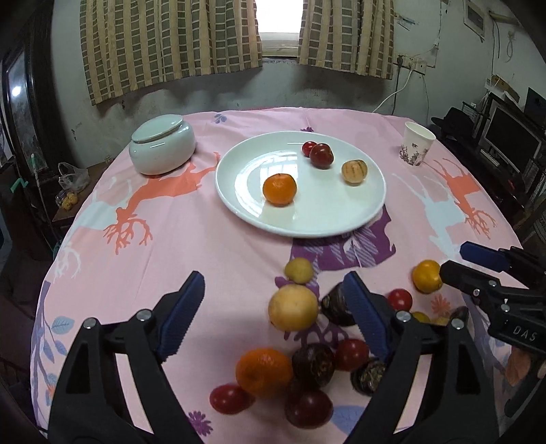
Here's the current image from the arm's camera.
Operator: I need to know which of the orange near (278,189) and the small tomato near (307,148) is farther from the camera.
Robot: small tomato
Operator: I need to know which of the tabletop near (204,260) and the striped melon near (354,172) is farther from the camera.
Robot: striped melon
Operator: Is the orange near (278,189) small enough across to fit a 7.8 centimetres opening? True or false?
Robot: true
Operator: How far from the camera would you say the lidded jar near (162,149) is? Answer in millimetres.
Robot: 315
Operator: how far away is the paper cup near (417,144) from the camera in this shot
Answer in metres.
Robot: 0.319
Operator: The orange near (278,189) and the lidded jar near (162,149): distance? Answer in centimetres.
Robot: 22.2
